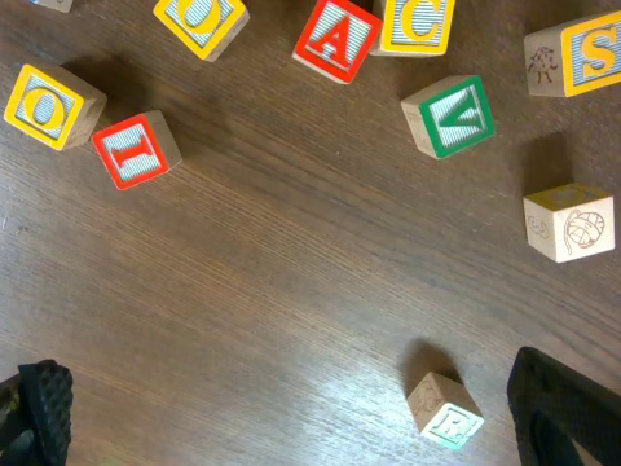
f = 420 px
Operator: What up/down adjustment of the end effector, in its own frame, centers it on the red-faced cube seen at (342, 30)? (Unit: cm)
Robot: Up: 7.1 cm
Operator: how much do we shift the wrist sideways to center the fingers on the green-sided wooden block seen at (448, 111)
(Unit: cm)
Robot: Right: 8.1 cm
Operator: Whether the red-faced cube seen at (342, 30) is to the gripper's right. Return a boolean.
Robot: True
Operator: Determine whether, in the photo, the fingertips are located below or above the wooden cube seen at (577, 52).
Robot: Below
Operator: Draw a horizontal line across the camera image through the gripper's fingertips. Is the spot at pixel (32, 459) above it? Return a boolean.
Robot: False
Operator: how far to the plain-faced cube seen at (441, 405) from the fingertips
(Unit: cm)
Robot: ~20.4 cm
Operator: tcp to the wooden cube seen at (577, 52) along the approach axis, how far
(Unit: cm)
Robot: ~13.3 cm
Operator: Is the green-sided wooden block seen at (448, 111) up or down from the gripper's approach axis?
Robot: Up
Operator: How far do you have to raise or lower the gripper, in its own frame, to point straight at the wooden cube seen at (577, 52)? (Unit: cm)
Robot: Up: 6.3 cm
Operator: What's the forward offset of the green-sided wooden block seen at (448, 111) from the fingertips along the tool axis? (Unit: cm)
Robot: ~13.3 cm
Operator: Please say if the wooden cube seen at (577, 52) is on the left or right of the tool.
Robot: Right
